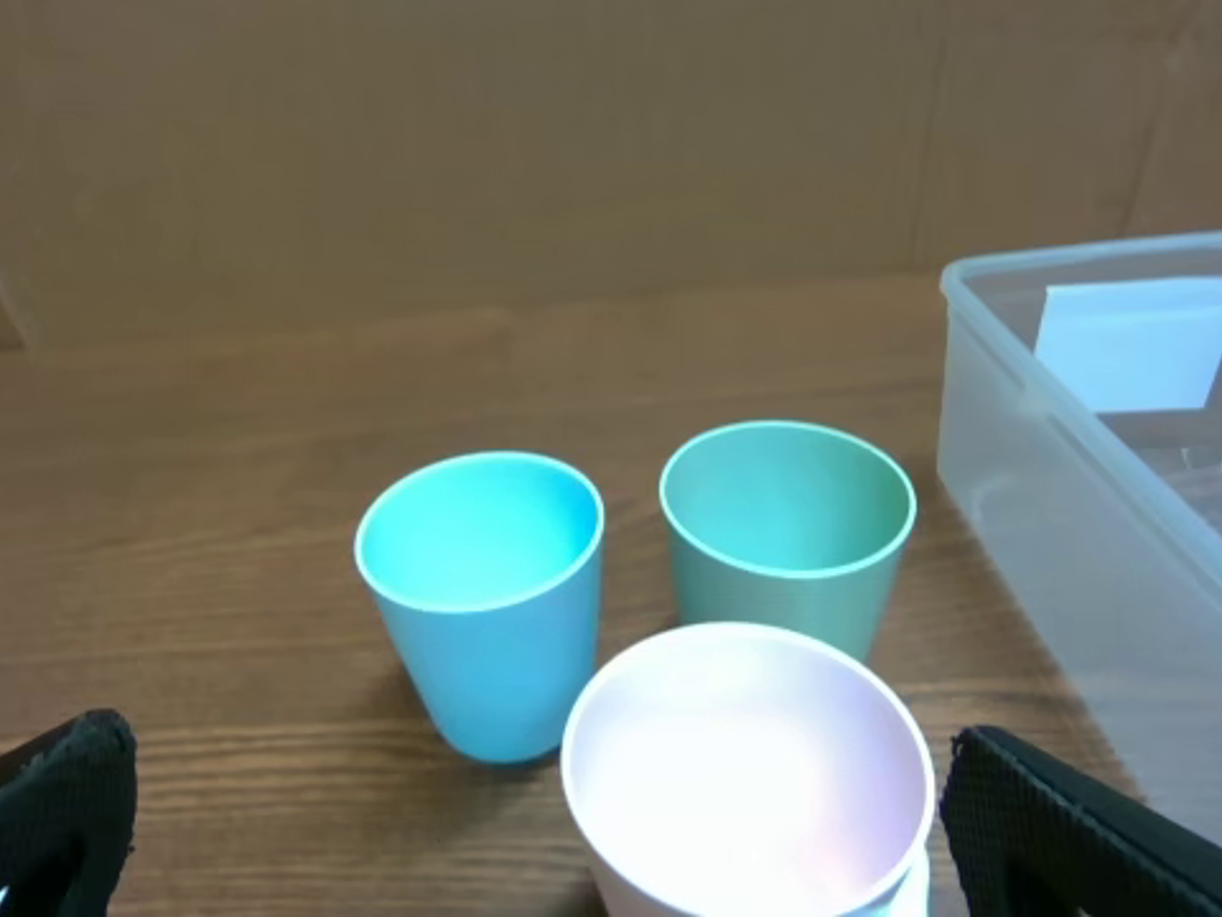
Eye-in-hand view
If a scanner swept across the photo starting from its right edge, which would it reach first, the pink cup at (x=744, y=752) or the blue cup at (x=479, y=533)?
The pink cup

Would denying that the green cup at (x=790, y=505) is to the left of the blue cup at (x=479, y=533) be a mistake?
No

If y coordinates were measured upward from the bottom edge of the photo, which of the pink cup at (x=744, y=752) or the green cup at (x=790, y=505) would have the larger y?
The green cup

A graduated filter darkens the photo progressively toward its bottom edge. Which of the blue cup at (x=479, y=533) or the pink cup at (x=744, y=752) gets darkened more?
The pink cup

